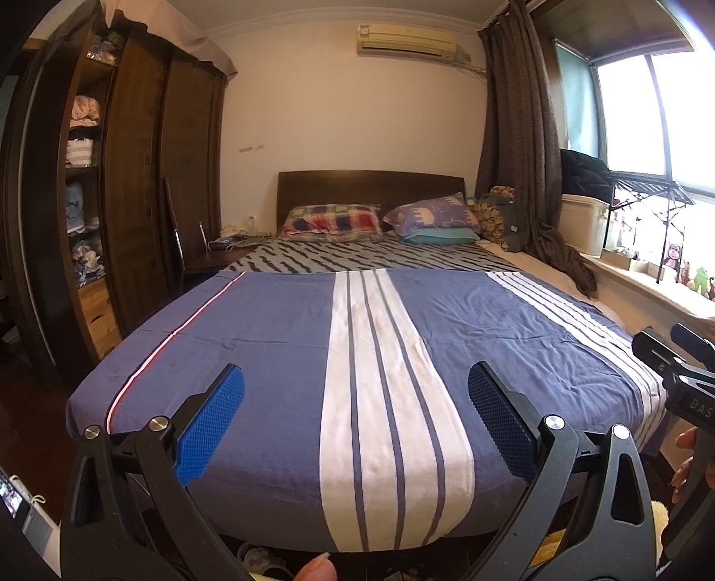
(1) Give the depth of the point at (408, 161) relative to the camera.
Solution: 1977 millimetres
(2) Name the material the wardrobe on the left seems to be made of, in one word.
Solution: Wood
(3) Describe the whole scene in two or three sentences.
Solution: A bedroom is seen from the foot of a large bed covered with a blue bedspread with white stripes, with pillows by a dark headboard. A dark wardrobe with an open section of folded clothes stands on the left, and a window with a brown curtain and a sill holding small items is on the right. Black gripper jaws with textured pads appear in the foreground, and part of a hand shows at the bottom edge.
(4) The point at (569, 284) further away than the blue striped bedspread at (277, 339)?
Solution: Yes
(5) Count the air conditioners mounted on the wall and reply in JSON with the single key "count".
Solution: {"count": 1}
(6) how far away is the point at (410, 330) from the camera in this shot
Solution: 627 millimetres
